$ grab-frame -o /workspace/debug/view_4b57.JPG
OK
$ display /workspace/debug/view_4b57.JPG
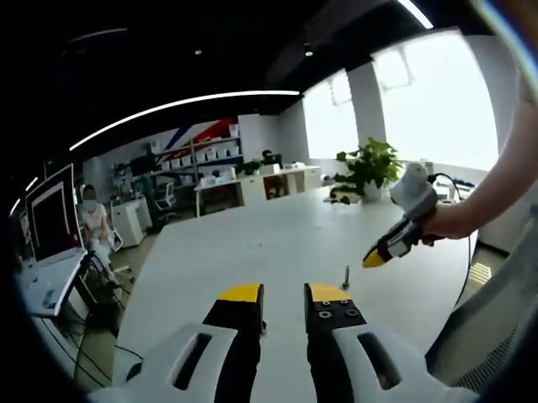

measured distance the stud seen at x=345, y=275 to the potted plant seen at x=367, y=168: 70.5 cm.
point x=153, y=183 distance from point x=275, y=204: 540.6 cm.
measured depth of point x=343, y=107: 301.9 cm.
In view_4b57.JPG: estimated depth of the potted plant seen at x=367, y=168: 86.3 cm.
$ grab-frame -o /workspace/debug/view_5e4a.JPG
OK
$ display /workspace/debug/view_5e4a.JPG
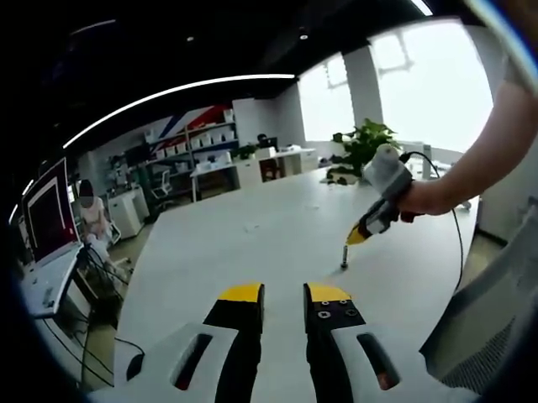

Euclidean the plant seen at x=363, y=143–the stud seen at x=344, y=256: 74.2 cm.
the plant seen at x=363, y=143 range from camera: 85.3 cm.
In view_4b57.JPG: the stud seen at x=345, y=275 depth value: 34.5 cm.
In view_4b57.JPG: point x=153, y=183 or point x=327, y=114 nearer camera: Point x=327, y=114.
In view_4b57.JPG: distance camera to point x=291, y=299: 35.1 cm.
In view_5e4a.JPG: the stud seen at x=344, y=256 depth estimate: 35.2 cm.
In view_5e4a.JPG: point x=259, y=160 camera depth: 317.6 cm.
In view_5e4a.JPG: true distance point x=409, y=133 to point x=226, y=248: 262.4 cm.
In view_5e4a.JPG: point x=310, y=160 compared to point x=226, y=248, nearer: Point x=226, y=248.
